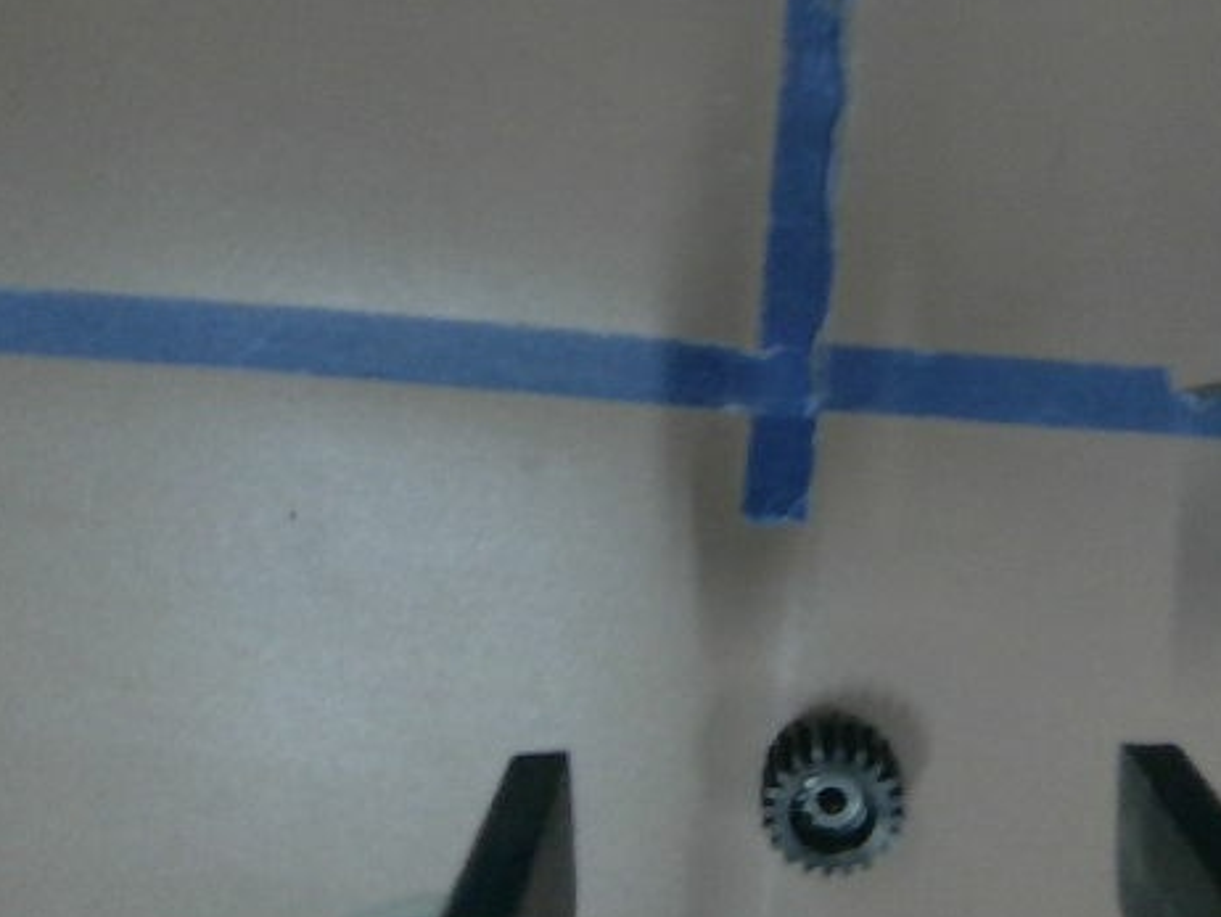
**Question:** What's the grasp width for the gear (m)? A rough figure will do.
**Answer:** About 0.02 metres.

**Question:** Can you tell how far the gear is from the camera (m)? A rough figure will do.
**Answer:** About 0.18 metres.

